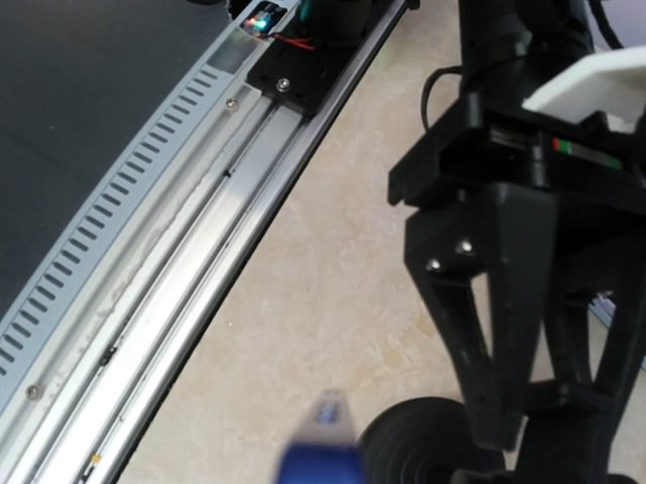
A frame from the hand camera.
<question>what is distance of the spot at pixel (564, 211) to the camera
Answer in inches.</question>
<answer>5.9 inches</answer>
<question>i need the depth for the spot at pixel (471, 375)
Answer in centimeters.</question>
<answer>16.1 centimeters</answer>
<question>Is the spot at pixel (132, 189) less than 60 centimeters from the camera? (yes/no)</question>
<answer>Yes</answer>
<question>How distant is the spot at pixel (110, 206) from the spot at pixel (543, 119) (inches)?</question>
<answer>13.0 inches</answer>
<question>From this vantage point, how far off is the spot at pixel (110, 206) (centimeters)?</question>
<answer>38.4 centimeters</answer>
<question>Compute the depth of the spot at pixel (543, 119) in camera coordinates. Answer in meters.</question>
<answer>0.147 meters</answer>
